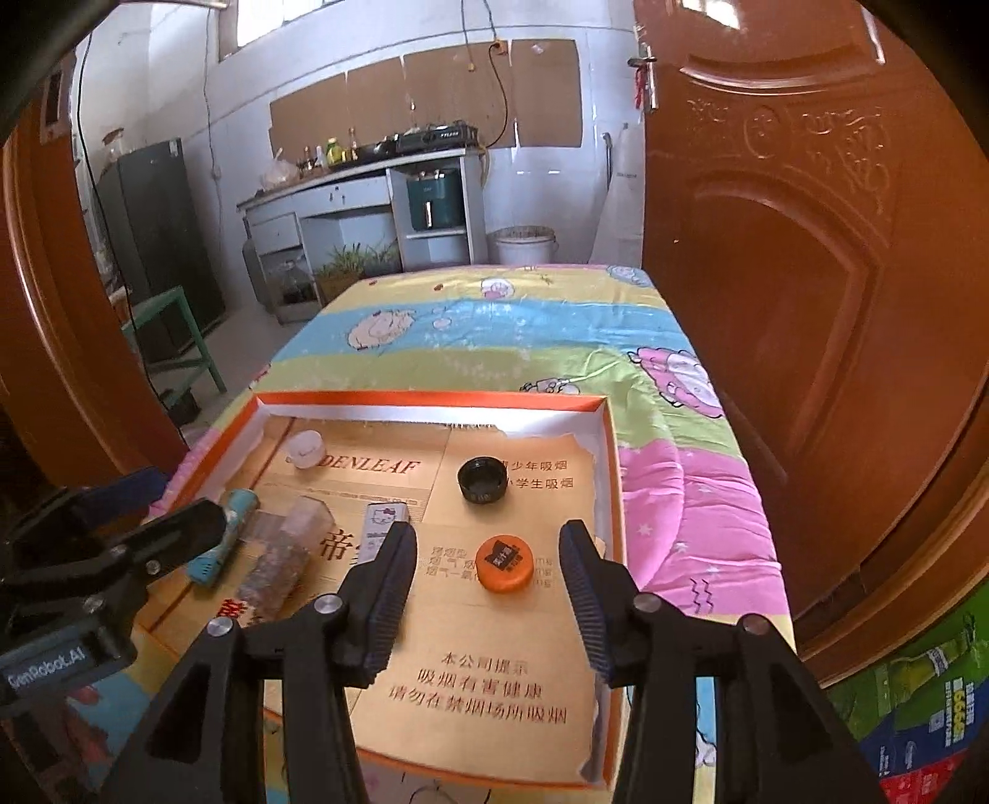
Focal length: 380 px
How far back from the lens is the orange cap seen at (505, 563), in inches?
Around 7.2 in.

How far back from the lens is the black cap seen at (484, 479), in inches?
Around 9.0 in.

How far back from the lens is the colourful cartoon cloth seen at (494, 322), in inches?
Around 16.3 in.

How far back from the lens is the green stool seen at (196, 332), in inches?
Around 47.5 in.

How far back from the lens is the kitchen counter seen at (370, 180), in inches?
Around 51.4 in.

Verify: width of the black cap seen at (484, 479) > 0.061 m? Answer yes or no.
No.

